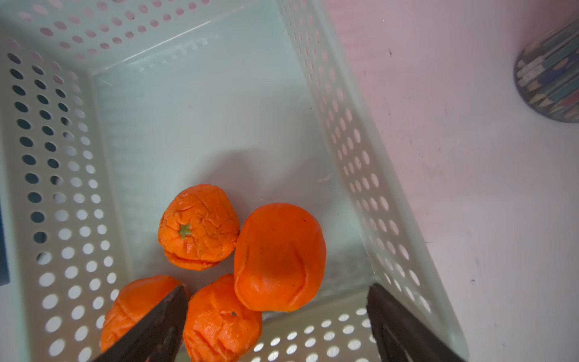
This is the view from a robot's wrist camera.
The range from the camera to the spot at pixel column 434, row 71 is 20.0 cm.
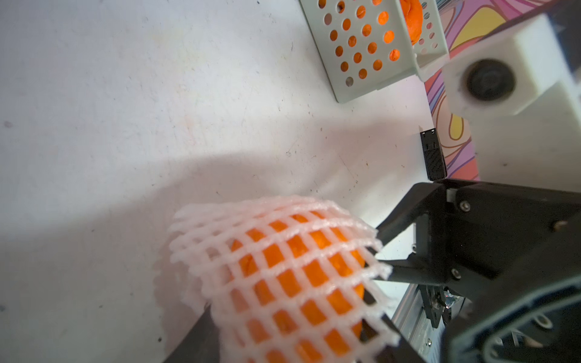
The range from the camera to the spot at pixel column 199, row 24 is 12.5 cm.
